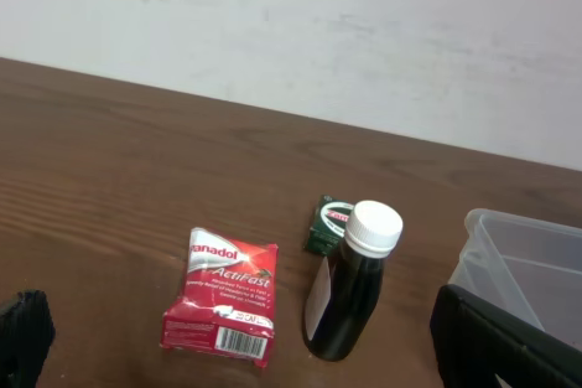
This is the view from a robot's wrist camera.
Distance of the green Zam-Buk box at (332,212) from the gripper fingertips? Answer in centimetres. The green Zam-Buk box at (332,212) is 29.4 cm away.
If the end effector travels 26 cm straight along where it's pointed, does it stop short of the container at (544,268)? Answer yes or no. No
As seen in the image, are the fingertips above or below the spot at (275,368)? In the image, the fingertips are above the spot at (275,368).
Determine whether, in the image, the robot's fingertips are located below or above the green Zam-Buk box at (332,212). In the image, the robot's fingertips are below the green Zam-Buk box at (332,212).
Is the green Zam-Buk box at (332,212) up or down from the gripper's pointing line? In gripper coordinates, pointing straight at the green Zam-Buk box at (332,212) requires the gripper to move down.
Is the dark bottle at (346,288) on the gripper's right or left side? Pretty sure it's right.
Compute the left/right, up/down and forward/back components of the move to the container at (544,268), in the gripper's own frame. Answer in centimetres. Using the gripper's own axes, the move from the fingertips to the container at (544,268) is 22.4 cm to the right, 12.0 cm down and 15.5 cm forward.
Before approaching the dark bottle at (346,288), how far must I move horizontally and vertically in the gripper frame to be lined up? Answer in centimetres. To line the gripper up with the dark bottle at (346,288) in its own frame, it should move 6.8 cm to the right and 9.9 cm down.
